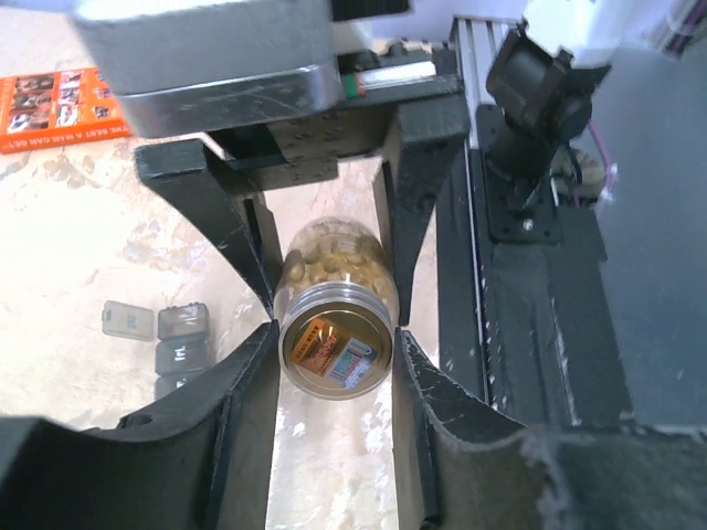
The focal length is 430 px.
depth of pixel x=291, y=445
approx. 12.6 in
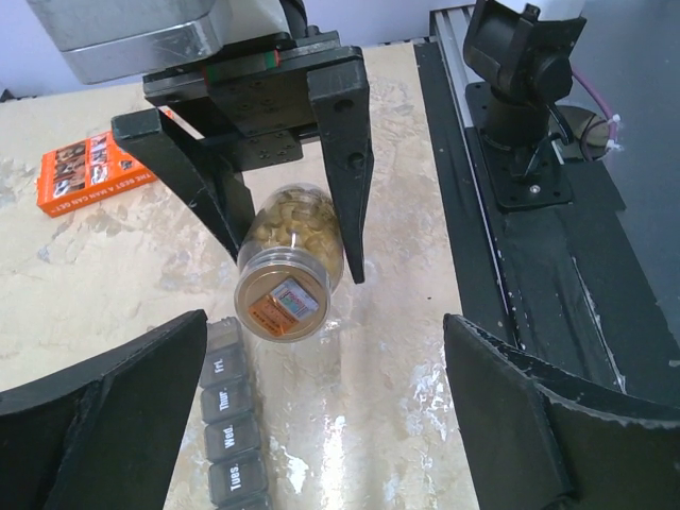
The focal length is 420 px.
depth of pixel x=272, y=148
approx. 8.8 in
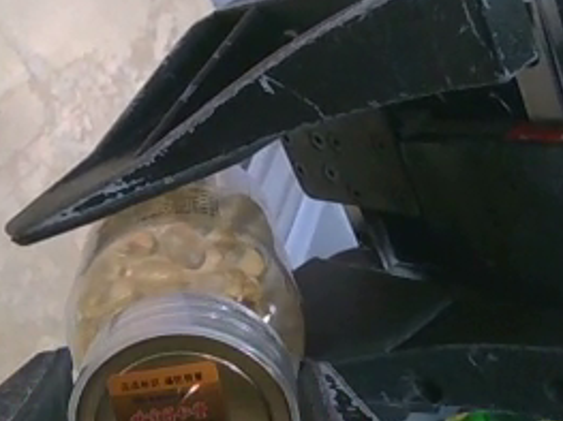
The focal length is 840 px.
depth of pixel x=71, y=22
approx. 18.0 in
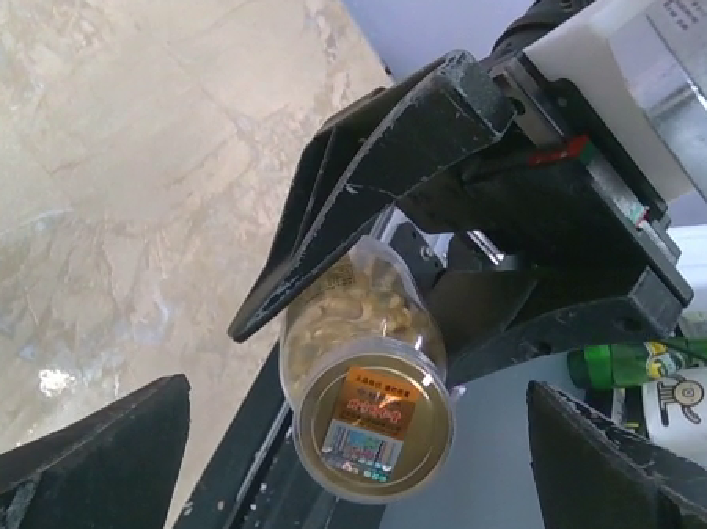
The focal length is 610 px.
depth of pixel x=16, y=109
approx. 13.5 in
